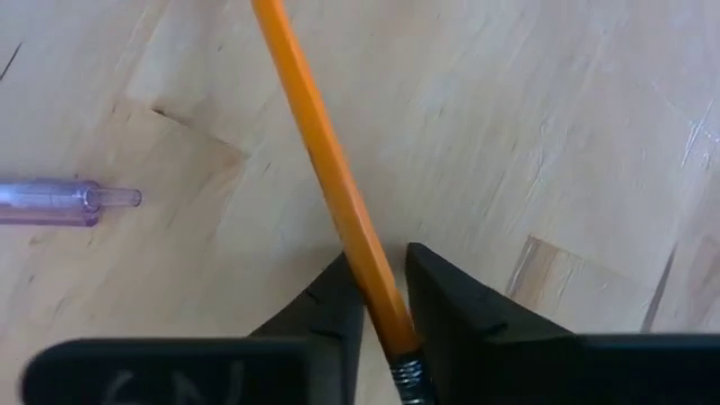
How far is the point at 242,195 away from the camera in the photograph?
0.11 metres

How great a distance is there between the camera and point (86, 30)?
10.9cm

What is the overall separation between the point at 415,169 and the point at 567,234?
2.02 inches

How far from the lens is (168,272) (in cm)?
10.8

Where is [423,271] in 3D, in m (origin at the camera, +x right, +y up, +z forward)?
(0.016, -0.017, 0.089)

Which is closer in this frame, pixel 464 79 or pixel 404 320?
pixel 404 320

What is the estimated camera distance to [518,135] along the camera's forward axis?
11.4 centimetres

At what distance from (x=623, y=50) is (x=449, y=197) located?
0.07 meters

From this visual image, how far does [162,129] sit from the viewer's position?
0.358ft

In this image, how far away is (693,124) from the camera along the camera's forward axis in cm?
11.6

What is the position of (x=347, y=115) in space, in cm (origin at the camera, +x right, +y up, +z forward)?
(-0.3, 2.6, 11.2)

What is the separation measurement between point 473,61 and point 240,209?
85 mm

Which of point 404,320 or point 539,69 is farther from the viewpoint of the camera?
point 539,69

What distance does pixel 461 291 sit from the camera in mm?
75

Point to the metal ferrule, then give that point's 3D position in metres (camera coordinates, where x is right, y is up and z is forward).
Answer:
(411, 375), at (0.012, -0.039, 0.082)

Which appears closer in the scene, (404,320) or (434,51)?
(404,320)

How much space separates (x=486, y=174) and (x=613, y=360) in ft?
0.27

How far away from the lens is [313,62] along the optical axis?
112mm
